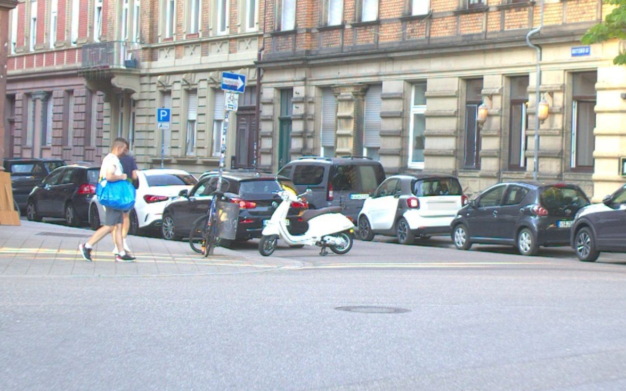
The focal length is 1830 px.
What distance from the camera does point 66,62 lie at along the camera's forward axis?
72.6m

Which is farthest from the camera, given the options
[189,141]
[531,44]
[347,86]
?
[189,141]

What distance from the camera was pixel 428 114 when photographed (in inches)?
1855

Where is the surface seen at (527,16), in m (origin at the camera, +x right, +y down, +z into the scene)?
(4.98, -4.14, 42.46)

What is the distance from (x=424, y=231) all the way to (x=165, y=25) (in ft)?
84.5

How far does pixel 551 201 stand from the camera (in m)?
35.6

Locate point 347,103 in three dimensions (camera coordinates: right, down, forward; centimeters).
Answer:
(96, -256, 5120)

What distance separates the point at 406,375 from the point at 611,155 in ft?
87.1

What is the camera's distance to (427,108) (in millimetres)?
47119

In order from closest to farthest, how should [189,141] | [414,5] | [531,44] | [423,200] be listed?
[423,200] → [531,44] → [414,5] → [189,141]

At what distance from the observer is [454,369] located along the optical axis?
1355 centimetres

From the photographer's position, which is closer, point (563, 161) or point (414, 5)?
point (563, 161)

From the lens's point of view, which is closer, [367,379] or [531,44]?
[367,379]

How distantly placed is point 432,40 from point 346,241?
15403 millimetres

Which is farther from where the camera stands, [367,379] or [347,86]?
[347,86]

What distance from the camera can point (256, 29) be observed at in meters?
56.3

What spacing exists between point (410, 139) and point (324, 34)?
5773 millimetres

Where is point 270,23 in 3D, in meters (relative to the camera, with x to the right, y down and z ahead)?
(-1.31, -5.24, 55.88)

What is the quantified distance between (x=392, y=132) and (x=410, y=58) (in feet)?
7.43

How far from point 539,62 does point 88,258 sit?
17.7m

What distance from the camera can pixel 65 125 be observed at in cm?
7342

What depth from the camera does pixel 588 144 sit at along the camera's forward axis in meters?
40.4

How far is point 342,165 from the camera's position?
42861 millimetres
